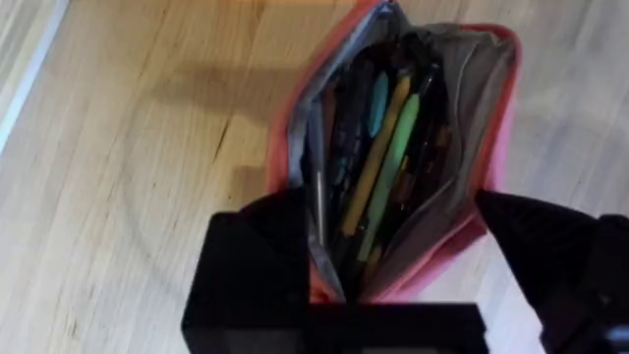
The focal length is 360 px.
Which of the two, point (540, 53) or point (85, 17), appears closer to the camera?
point (85, 17)

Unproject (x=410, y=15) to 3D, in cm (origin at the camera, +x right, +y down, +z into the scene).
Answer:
(7.2, -12.0, 26.1)

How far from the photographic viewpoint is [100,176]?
9.99 inches

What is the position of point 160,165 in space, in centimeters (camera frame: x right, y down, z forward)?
(-10.8, -1.1, 25.7)

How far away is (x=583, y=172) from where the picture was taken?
287 millimetres

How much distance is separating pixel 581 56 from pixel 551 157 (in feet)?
0.27

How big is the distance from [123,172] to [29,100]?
77 millimetres

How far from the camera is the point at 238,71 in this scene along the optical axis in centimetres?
25.5

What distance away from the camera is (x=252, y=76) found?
25.6 centimetres

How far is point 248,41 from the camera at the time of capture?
0.831 feet

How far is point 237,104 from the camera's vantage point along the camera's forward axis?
25.7 cm

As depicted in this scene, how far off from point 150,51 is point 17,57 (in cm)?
8.2

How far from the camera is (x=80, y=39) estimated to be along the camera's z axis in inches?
9.60

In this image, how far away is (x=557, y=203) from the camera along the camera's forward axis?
28.8cm

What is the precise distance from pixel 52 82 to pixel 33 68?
1.3cm

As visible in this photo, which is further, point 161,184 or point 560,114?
point 560,114

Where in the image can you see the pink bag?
(472, 147)
